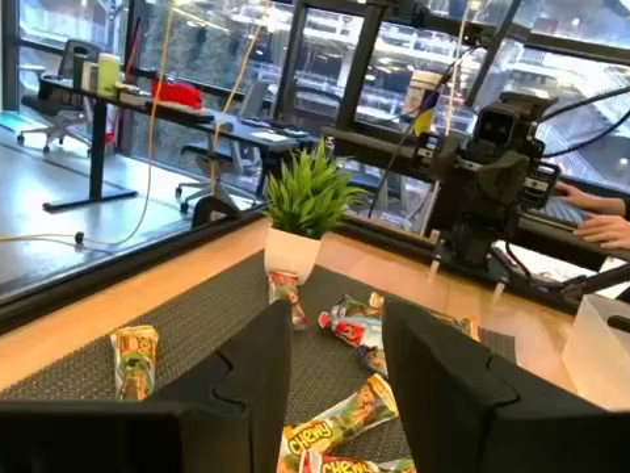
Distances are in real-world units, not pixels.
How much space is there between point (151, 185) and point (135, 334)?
3.396 meters

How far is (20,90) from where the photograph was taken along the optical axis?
12.472 ft

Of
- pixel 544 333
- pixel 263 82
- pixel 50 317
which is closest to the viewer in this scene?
pixel 50 317

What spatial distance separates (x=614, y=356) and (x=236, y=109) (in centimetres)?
308.1

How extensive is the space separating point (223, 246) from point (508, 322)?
41.3cm

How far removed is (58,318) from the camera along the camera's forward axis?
1.175 ft

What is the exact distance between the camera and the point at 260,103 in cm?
315.1

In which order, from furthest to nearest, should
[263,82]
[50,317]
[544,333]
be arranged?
[263,82] → [544,333] → [50,317]

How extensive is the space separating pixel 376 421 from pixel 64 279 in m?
0.311

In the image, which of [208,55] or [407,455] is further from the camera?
[208,55]

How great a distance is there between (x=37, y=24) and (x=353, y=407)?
15.258ft

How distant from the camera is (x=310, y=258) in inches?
20.80

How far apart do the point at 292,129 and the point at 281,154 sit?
63.8 cm

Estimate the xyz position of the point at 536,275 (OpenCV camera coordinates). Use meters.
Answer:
(0.382, 0.067, 0.759)

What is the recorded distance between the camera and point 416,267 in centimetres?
72.6

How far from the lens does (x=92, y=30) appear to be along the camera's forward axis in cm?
361.6

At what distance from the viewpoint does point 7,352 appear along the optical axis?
30.4 centimetres

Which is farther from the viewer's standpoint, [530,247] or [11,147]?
[11,147]

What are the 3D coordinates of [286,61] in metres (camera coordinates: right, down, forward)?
(-0.223, -1.354, 3.284)

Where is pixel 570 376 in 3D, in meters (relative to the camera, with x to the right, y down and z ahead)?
(0.294, 0.162, 0.505)

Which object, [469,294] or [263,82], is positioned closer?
[469,294]

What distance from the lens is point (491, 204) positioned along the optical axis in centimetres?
69.3

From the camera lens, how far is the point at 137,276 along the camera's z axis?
18.15 inches
